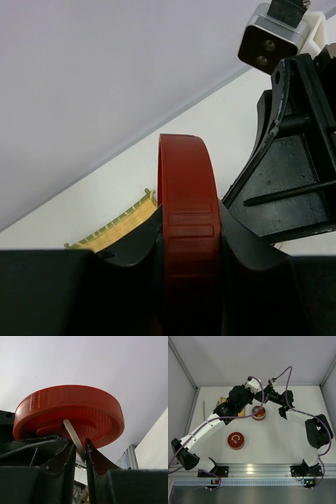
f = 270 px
The extra depth of the spot at (323, 141) over the red disc at (186, 182) is 43 millimetres.
With the spot at (215, 263) set to zero depth, the spot at (218, 24) sits at 442 millimetres.
Between the spot at (185, 189) and the spot at (17, 58), the greater distance from the camera belongs to the spot at (17, 58).
The spot at (322, 215) sits 142 millimetres from the camera.
The spot at (7, 139) is at a depth of 520 millimetres.
